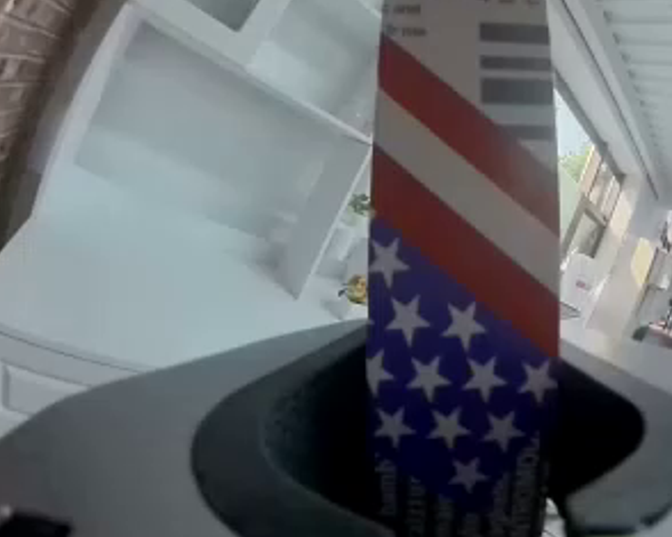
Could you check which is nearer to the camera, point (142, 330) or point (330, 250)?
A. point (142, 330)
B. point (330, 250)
A
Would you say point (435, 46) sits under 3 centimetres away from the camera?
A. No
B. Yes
A
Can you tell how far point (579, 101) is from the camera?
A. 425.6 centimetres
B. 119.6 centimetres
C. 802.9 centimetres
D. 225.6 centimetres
D
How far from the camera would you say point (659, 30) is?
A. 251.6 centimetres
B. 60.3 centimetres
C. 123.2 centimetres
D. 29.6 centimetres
C
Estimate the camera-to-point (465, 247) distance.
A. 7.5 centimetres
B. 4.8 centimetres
A
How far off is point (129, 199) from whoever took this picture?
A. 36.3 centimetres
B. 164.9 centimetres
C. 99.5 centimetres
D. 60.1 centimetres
C
